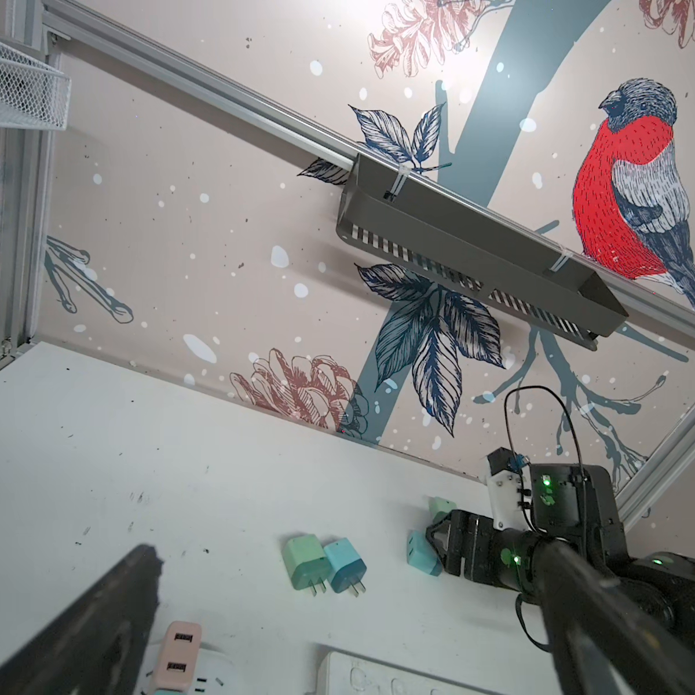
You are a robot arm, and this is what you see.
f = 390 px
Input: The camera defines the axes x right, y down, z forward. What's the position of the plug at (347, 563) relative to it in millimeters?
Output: 1, 248, 462
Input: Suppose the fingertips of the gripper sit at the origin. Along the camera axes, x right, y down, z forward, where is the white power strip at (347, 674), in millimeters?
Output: 1, 240, 268
